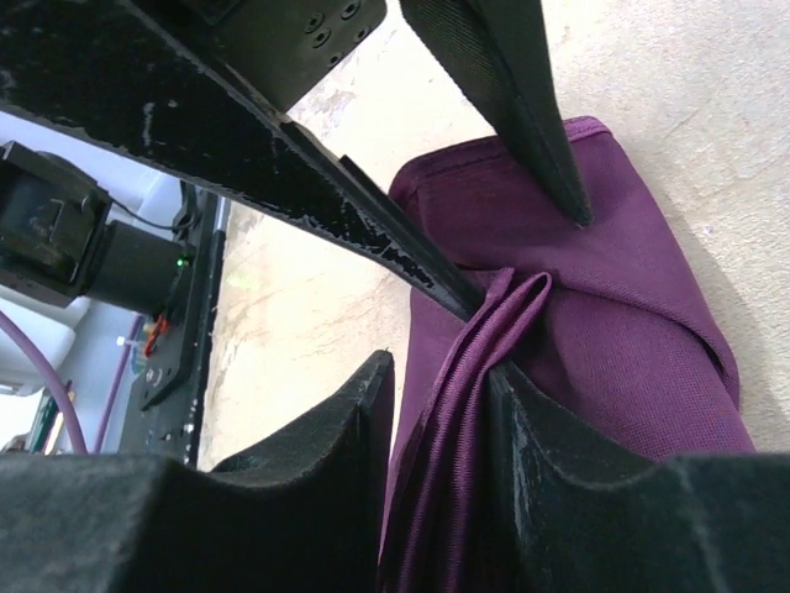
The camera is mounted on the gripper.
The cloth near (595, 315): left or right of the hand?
right

